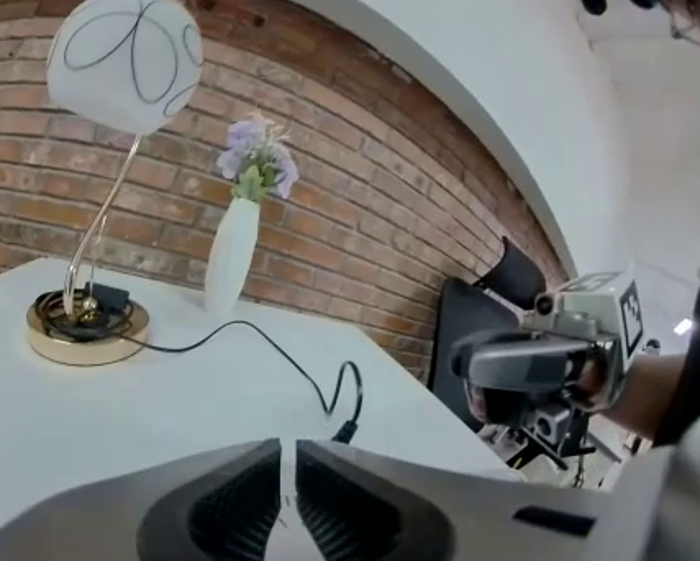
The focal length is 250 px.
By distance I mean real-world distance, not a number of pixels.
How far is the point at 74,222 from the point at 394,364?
76.5cm

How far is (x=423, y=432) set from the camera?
12.83 inches

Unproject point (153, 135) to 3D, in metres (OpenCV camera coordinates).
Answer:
(-0.367, -0.310, 0.368)

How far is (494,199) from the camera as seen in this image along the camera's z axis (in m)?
0.918

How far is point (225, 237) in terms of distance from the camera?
1.242 ft

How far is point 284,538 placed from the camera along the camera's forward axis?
0.112m

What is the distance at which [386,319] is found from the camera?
800mm

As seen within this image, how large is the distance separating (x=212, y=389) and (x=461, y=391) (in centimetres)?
84.2

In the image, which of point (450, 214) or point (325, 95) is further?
point (450, 214)

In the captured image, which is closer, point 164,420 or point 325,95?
point 164,420

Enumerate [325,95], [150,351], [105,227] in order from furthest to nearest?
1. [325,95]
2. [105,227]
3. [150,351]

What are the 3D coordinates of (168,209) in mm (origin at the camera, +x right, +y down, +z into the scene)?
(-362, -161, 418)

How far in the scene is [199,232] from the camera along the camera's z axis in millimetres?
463

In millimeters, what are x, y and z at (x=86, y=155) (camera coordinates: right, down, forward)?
(-496, -281, 301)

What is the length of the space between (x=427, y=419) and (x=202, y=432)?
339 millimetres

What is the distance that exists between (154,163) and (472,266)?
103.8cm

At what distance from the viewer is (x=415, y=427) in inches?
13.00

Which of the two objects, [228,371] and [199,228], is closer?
[228,371]

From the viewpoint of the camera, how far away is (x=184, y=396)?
0.194m

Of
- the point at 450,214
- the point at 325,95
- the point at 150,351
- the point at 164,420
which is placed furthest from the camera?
the point at 450,214

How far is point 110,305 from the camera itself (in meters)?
0.213

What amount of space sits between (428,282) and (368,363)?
1.487 feet

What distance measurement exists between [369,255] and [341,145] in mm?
291
